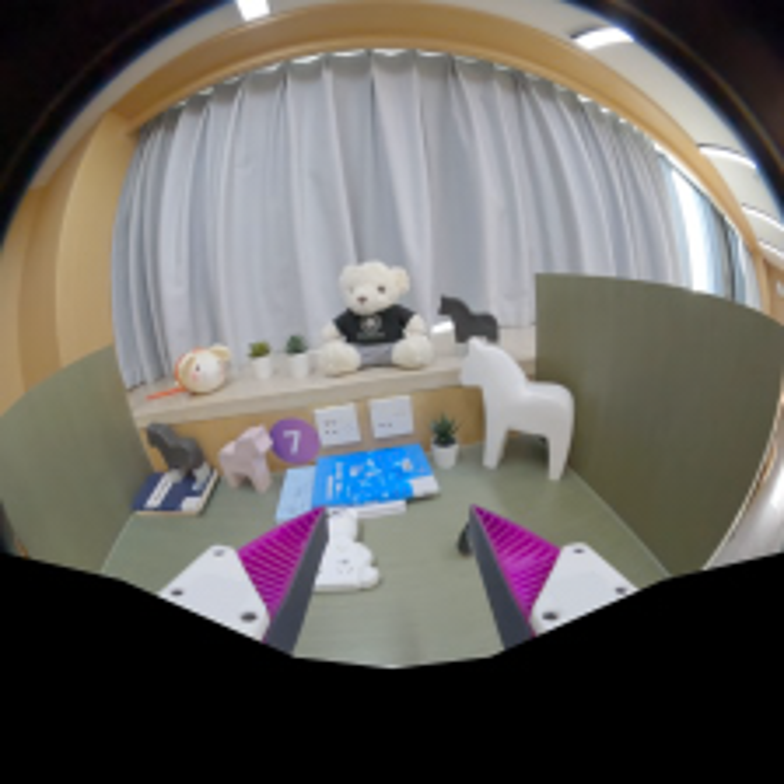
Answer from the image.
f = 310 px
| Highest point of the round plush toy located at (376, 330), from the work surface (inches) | 16.2 |
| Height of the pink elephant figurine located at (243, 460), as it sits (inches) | 5.8 |
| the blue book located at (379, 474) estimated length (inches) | 9.1 |
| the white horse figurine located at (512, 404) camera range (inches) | 21.1 |
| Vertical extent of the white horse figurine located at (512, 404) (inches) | 9.7 |
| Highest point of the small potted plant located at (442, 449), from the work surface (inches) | 3.9 |
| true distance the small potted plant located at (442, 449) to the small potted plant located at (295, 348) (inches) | 15.7 |
